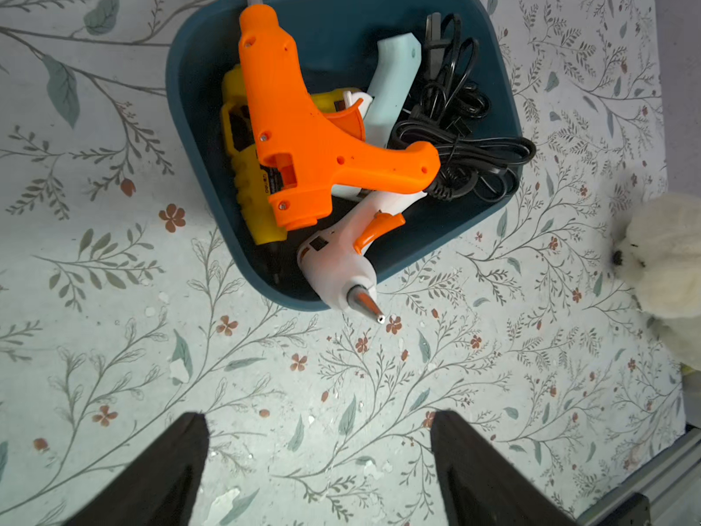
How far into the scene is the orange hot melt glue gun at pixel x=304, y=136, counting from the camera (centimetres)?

Approximately 14.6 cm.

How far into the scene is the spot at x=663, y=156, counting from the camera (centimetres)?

Approximately 48.4 cm.

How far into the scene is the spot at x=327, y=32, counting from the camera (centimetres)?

Approximately 20.3 cm.

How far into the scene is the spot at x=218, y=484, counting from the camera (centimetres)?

Approximately 20.2 cm.

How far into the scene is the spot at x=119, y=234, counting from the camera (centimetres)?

Approximately 17.5 cm.

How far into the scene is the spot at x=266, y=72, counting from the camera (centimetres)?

Approximately 14.1 cm.

